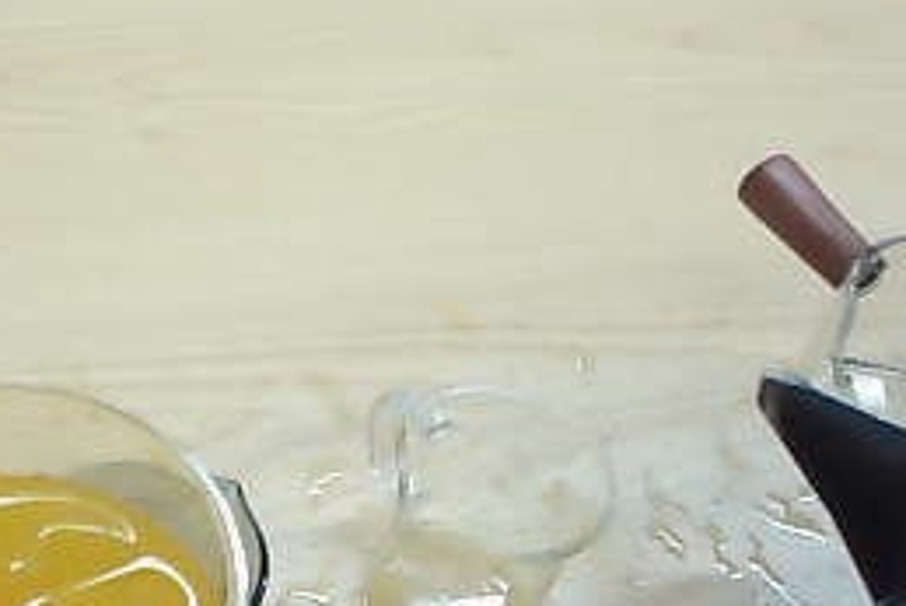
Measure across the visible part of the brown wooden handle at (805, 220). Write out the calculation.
Actual span ≈ 3.8 cm
Endpoints: (755, 169), (851, 266)
Span in pixels = √((851 − 755)² + (266 − 169)²) = 136 px
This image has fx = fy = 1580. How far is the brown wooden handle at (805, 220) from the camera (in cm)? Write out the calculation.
Distance = focal length × actual span / span in pixels = 1580 × 3.8 / 136 = 44.1 cm
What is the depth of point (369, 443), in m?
0.50
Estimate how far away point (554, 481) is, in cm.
50.0
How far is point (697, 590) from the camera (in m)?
0.48
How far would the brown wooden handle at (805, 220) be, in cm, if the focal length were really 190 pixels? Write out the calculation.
Distance = focal length × actual span / span in pixels = 190 × 3.8 / 136 = 5.3 cm
